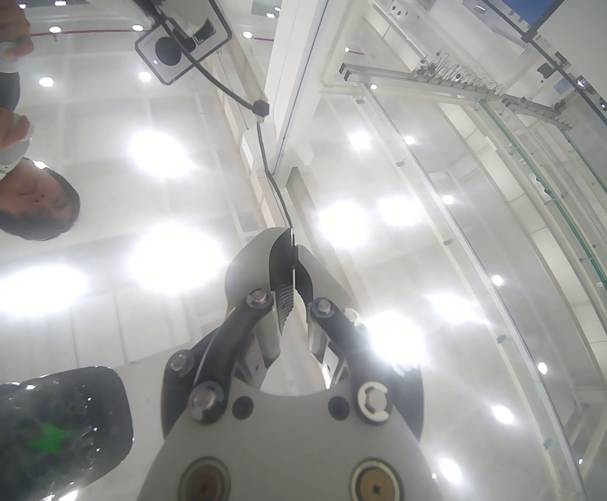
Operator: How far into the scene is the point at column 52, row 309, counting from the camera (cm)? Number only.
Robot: 338
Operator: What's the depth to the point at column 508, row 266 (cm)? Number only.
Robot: 382
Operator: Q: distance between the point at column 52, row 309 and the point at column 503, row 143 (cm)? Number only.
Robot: 909
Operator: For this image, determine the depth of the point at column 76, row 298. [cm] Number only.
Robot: 359
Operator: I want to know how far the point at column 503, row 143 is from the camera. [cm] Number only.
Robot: 459
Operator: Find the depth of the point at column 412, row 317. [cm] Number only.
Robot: 398
